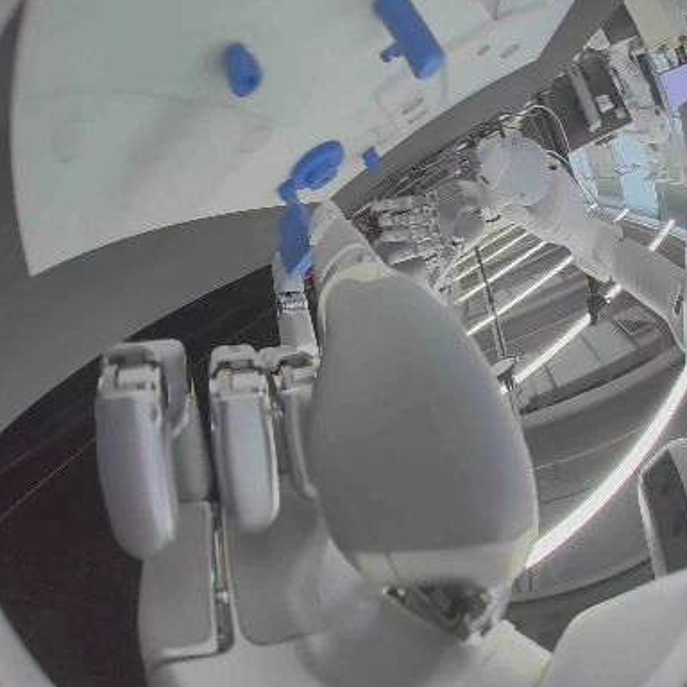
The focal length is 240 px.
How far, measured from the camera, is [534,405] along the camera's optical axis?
9.111 feet

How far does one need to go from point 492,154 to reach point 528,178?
0.196 ft

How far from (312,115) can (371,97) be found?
5.9 cm

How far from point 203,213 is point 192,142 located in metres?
0.097

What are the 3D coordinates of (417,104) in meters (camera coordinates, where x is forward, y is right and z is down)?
(0.195, 0.079, -0.200)

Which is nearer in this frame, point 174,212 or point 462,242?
point 174,212

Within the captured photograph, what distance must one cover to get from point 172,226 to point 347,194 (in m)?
0.392

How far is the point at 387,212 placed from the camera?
0.384m

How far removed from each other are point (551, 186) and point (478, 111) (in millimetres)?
191

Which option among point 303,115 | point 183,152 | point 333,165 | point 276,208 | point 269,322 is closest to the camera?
point 183,152

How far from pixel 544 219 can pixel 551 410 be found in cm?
332.7

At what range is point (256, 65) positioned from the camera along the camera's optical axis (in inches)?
2.49

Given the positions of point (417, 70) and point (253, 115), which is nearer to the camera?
point (417, 70)

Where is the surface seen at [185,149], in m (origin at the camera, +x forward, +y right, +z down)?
(0.105, -0.095, -0.090)

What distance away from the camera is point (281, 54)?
0.077m

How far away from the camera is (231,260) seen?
403 millimetres

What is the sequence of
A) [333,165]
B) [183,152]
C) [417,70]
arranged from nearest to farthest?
[417,70], [183,152], [333,165]

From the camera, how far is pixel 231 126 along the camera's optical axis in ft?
0.374

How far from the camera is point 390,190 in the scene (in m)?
0.618

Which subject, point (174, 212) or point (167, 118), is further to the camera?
point (174, 212)

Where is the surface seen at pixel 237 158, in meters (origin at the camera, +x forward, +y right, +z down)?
(0.148, -0.081, -0.110)

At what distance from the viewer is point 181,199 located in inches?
5.77

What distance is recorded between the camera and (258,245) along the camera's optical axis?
43.2cm
